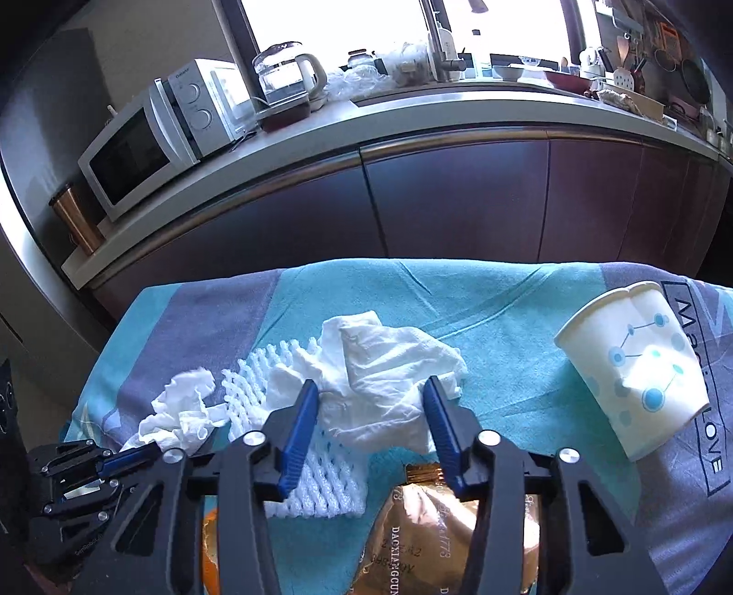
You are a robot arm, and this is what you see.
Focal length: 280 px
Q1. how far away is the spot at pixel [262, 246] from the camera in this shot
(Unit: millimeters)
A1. About 460 millimeters from the camera.

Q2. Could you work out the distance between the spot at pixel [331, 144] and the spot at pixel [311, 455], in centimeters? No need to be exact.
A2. 40 centimeters or so.

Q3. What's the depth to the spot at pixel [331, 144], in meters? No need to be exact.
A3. 0.35 meters or so.

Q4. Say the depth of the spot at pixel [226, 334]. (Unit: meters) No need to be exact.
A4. It's roughly 0.21 meters from the lens.

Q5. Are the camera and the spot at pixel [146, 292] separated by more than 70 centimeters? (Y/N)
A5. N

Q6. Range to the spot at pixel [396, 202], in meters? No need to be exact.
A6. 0.43 meters.

